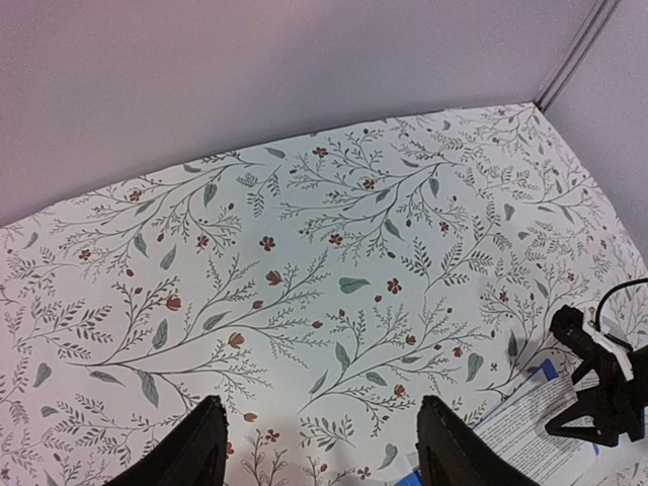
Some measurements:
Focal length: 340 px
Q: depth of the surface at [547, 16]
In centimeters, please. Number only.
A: 40.1
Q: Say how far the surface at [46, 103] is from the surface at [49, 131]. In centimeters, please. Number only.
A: 3.6
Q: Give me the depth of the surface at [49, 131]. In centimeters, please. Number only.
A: 27.6
